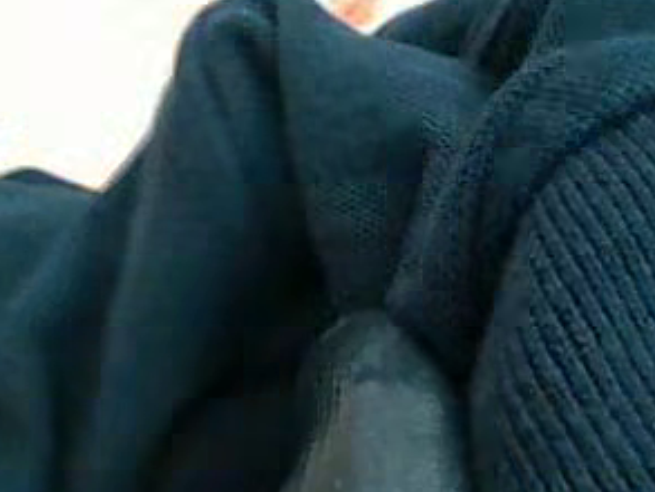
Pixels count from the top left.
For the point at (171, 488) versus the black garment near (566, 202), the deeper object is the point at (171, 488).
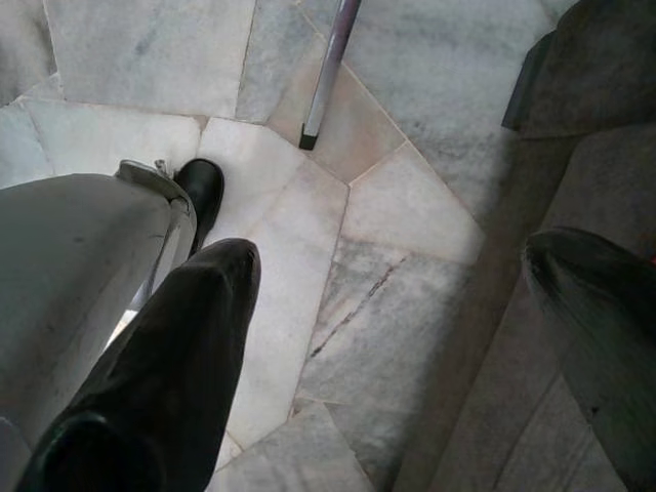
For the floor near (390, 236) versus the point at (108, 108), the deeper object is the floor near (390, 236).
